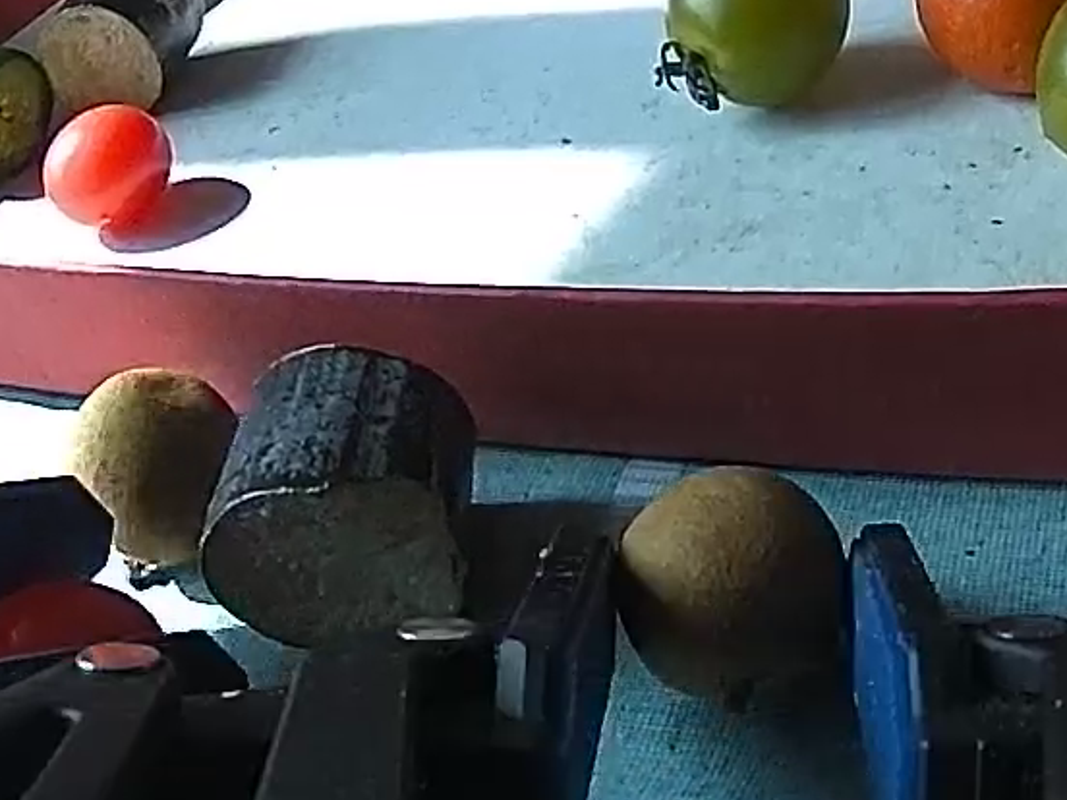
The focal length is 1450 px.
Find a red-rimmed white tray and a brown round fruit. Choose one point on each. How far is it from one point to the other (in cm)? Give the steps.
Red-rimmed white tray: at (435, 153), depth ≈ 29.8 cm
Brown round fruit: at (737, 571), depth ≈ 13.6 cm
Gap across the image ≈ 7.7 cm
Depth gap = 29.8 - 13.6 = 16.2 cm
Straight-line distance = √(gap across the image² + depth gap²) = √(7.7² + 16.2²) = 17.9 cm
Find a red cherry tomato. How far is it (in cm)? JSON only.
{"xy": [115, 161], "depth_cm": 28.3}
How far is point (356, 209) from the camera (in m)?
0.283
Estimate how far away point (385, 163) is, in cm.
29.7
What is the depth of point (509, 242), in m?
0.266
